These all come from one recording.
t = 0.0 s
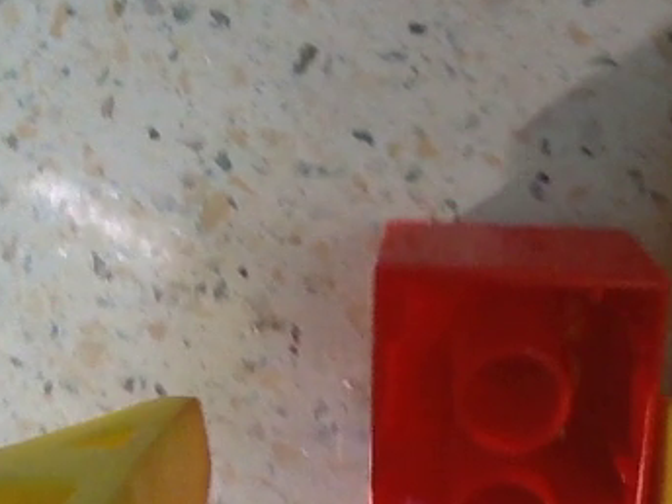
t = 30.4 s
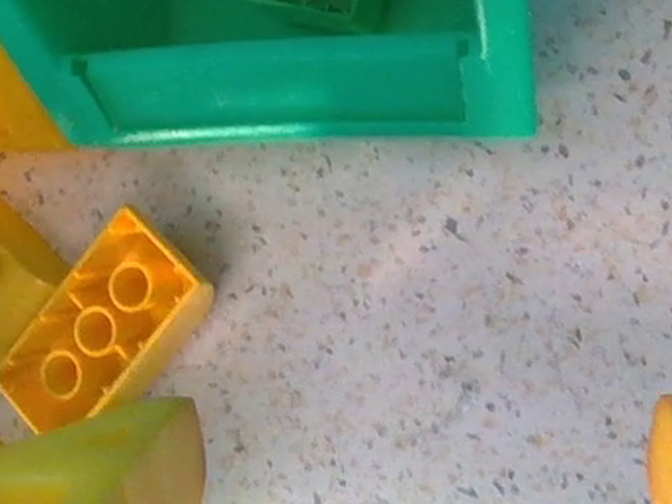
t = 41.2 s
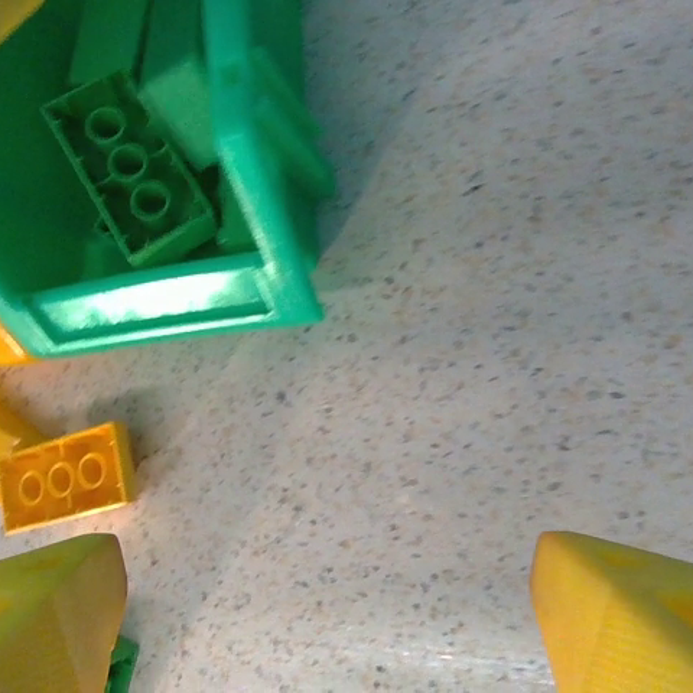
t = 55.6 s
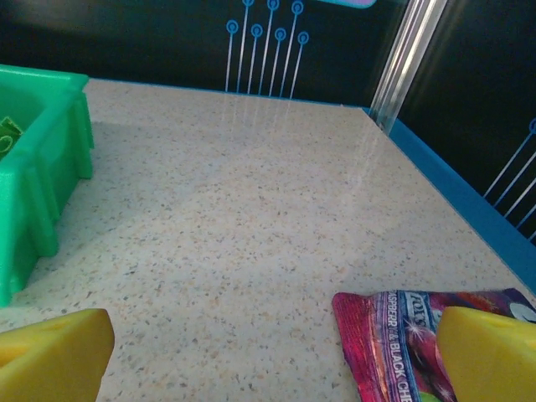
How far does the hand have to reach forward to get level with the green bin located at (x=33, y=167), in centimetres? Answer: 9.7 centimetres
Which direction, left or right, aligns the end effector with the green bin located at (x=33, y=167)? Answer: Left
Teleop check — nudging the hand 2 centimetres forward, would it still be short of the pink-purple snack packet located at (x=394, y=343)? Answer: Yes
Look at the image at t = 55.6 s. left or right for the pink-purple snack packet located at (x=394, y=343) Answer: Right
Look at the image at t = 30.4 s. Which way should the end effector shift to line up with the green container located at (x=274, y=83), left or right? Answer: Left
